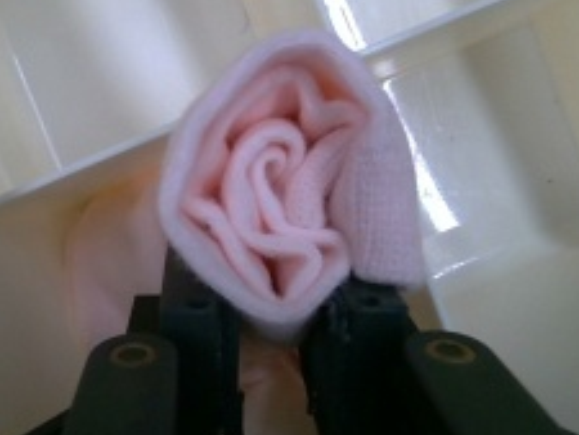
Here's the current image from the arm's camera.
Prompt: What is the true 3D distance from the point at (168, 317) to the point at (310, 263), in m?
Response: It comes to 0.023 metres.

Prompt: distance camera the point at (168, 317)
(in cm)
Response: Roughly 7.3 centimetres.

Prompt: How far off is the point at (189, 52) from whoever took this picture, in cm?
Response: About 13.4 centimetres from the camera.

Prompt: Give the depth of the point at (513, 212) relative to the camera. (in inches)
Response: About 5.8 inches from the camera.

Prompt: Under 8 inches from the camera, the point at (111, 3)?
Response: Yes

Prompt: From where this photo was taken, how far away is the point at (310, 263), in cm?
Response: Its depth is about 8.4 centimetres.

